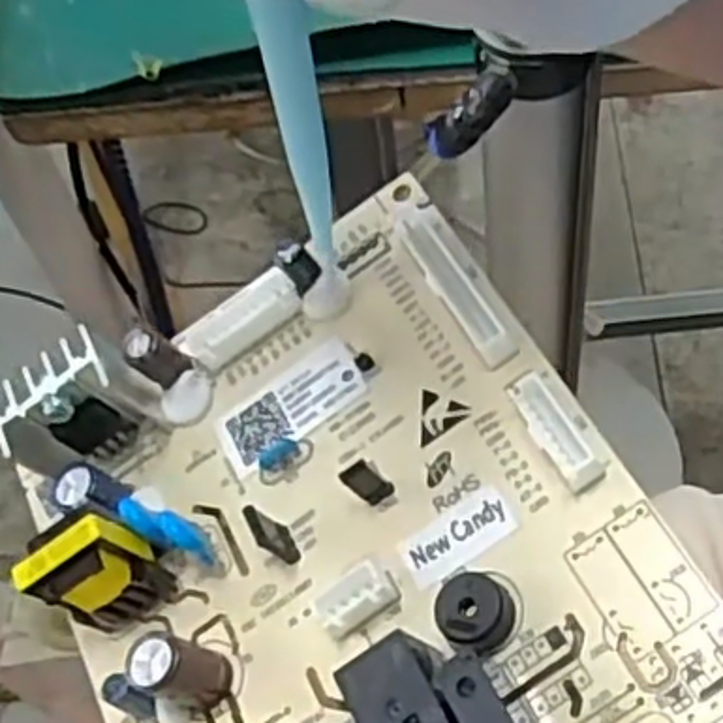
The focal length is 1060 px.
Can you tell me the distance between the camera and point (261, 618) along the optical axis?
186 mm

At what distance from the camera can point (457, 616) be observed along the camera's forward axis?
16.3 cm

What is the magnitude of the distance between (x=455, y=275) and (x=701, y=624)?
80 millimetres

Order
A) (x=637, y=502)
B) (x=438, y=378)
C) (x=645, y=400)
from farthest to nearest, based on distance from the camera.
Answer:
(x=645, y=400)
(x=438, y=378)
(x=637, y=502)

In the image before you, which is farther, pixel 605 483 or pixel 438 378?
pixel 438 378

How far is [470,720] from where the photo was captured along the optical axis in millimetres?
145

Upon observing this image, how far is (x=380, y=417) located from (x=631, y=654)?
0.211 feet

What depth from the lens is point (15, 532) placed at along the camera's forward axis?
3.748 ft

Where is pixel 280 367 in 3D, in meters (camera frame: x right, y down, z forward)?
(-0.015, 0.002, 0.210)

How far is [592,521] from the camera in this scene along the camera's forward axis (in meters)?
0.167

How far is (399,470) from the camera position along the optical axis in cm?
18.7

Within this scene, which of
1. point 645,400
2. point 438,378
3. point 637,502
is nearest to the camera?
point 637,502

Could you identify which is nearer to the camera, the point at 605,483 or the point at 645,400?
the point at 605,483

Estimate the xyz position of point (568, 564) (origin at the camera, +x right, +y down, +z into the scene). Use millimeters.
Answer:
(33, 33, 166)

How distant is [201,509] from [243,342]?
3.4 cm

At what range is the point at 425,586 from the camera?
175 mm

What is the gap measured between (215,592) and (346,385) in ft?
0.146

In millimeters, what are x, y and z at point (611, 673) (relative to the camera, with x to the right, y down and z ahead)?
(38, 48, 155)

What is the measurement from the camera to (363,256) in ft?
0.702

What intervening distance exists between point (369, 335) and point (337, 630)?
0.057 m

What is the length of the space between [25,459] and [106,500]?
0.060 ft

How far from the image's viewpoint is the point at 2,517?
1.143 metres
